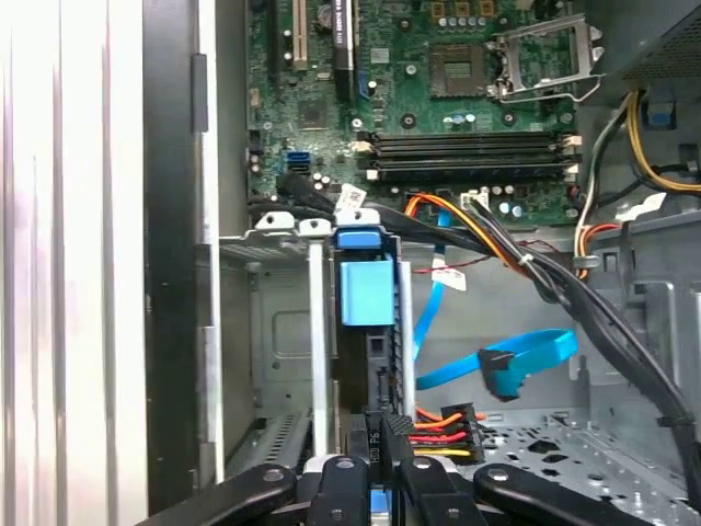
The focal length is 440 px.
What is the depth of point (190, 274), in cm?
16.3
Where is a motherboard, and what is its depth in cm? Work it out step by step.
Pixel: (374, 93)
Opposite edges: (249, 113), (575, 113)
Apparent span = 575 − 249 = 326 px
Real span ≈ 24.4 cm
Depth = focal length × real span ÷ apparent span = 440 × 24.4 ÷ 326 = 32.9 cm
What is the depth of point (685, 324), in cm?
22.3
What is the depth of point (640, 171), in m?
0.294
